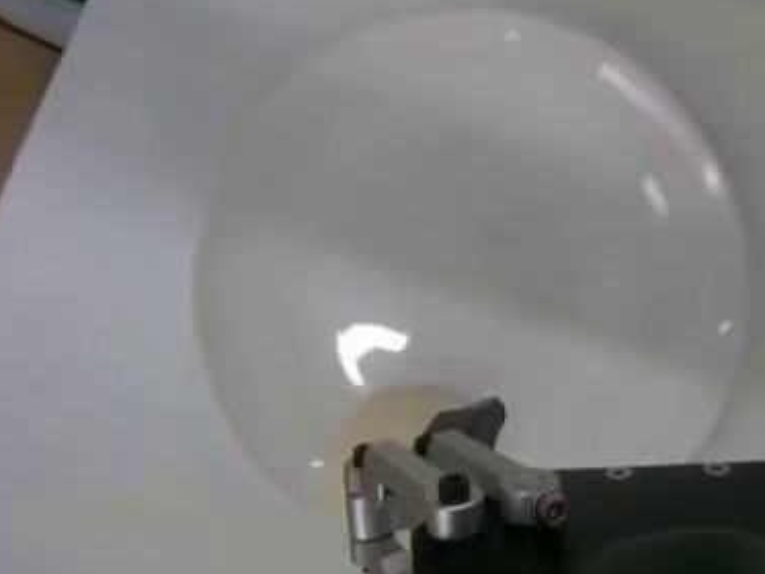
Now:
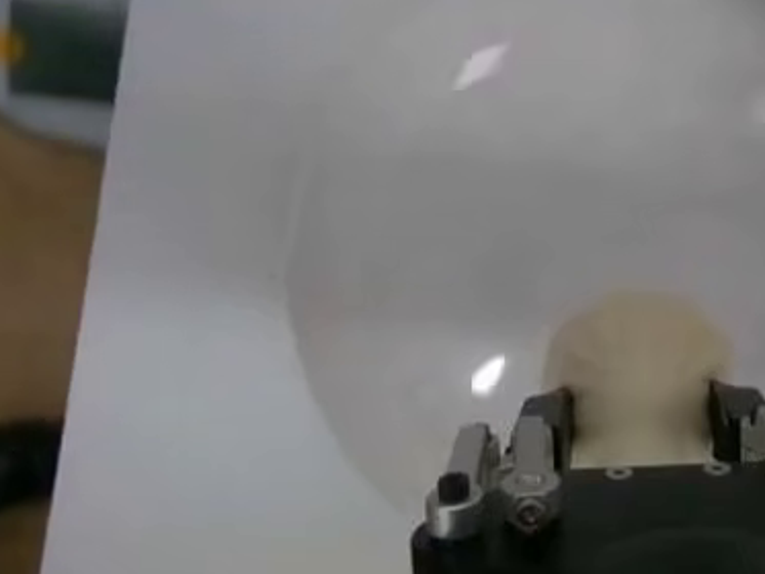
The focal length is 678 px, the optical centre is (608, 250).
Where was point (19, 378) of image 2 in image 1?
out of view
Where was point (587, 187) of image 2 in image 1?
[491, 197]
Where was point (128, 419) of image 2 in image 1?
[13, 308]
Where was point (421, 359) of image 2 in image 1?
[305, 315]
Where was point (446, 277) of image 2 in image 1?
[345, 247]
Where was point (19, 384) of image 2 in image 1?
out of view
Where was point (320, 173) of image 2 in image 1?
[253, 128]
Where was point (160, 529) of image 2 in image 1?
[19, 417]
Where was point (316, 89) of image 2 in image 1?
[268, 52]
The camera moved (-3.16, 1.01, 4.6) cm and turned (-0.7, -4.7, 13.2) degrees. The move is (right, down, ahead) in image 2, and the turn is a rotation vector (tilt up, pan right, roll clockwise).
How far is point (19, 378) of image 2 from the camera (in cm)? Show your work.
Same point in image 1: out of view, so can't triangulate
Depth ≈ 100.9 cm
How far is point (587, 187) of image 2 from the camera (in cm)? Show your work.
Same point in image 1: (491, 197)
Lens distortion: small
Corrected for the turn = (491, 197) rotated by (0.7, 4.7, -13.2) degrees = (537, 211)
Shift in x = 537 − 587 = -50 px
Pixels from centre = 537 − 608 = -71 px
Depth = (focal length × move right − pixels from centre × move ahead) / shift = (678 × (-3.16) − (-71) × 4.6) / (-50) = (-2142.48 − (-326.6)) / (-50) = -1815.88 / (-50) = 36.3 cm
